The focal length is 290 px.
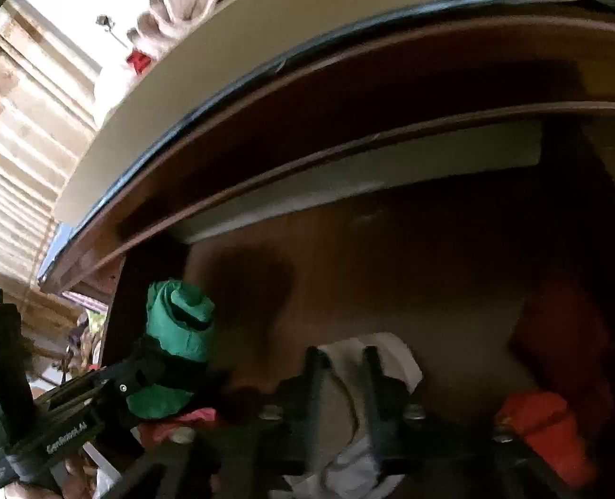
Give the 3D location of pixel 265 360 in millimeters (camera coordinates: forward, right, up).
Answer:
(221, -35, -89)

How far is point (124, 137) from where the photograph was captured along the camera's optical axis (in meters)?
0.124

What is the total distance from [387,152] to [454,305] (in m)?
0.117

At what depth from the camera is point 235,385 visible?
0.738 ft

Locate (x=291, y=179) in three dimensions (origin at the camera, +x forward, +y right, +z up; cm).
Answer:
(23.7, -1.4, 5.8)

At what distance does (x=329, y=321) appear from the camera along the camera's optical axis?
8.15 inches

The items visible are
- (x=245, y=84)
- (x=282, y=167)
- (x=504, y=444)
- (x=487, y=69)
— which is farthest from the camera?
(x=282, y=167)

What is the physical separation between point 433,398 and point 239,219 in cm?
24.4

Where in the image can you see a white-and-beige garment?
[359, 465]

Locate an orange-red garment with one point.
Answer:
(547,433)

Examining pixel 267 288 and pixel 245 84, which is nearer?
pixel 245 84

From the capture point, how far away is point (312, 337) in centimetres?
20.9

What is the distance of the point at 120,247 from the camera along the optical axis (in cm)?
24.1

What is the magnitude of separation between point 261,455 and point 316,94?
0.380ft

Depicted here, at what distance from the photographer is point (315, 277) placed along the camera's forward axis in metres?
0.231

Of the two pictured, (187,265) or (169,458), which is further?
(187,265)

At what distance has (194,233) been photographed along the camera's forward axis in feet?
1.105

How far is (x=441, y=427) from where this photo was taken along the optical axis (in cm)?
6.4

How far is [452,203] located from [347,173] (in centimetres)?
8.4
